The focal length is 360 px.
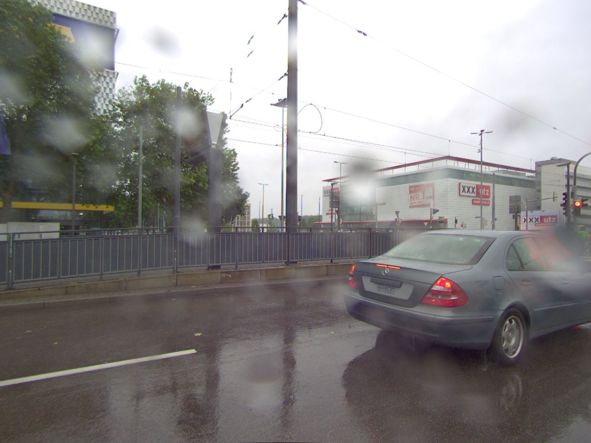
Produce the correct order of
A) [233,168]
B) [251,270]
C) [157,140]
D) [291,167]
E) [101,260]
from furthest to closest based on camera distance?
[233,168] > [157,140] > [291,167] > [251,270] > [101,260]

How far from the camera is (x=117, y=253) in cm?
706

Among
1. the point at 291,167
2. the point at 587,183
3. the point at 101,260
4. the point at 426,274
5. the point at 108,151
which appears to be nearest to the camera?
the point at 426,274

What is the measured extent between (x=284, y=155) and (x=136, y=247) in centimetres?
446

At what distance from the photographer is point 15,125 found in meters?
30.9

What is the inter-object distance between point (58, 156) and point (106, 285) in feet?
94.5

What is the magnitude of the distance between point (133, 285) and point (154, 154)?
33518mm

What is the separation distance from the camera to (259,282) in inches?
321

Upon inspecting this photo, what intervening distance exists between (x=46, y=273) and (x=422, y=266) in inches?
252

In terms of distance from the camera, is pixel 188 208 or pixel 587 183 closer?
pixel 587 183

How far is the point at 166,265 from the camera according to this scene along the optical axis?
759 centimetres

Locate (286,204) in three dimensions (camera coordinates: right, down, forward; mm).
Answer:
(-265, -438, 9731)

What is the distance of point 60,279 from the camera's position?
6.67 meters

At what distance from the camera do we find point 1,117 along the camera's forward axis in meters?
32.1

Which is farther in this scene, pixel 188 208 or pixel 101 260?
pixel 188 208

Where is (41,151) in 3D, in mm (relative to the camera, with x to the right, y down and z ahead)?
(-21349, -5638, 29860)

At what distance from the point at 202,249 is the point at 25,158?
2927 centimetres

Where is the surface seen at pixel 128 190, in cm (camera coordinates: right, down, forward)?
(-1714, -307, 3666)

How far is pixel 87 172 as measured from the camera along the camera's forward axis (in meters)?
29.7

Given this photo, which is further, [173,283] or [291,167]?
[291,167]

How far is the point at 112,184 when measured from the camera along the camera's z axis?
1422 inches

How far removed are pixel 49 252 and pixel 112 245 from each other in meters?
1.06

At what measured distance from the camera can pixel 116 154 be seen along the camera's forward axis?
31.3 metres
